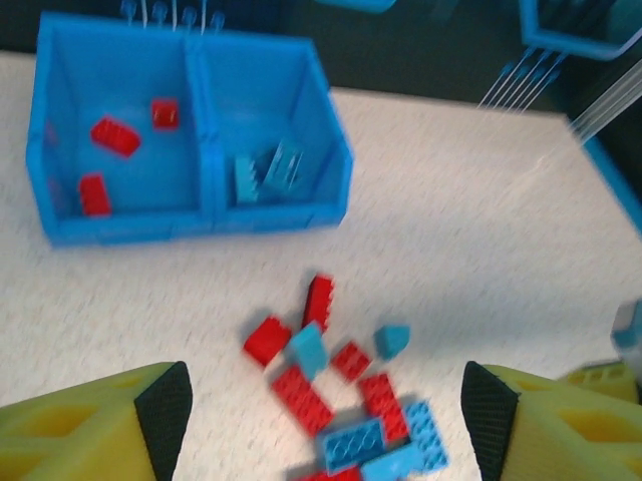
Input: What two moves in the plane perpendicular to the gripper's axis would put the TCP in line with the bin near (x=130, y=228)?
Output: left by 19.3cm, down by 9.1cm
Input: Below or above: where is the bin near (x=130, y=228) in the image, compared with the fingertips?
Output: above
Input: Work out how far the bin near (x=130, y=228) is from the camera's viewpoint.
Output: 38.1cm
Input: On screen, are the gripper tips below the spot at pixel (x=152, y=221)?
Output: yes
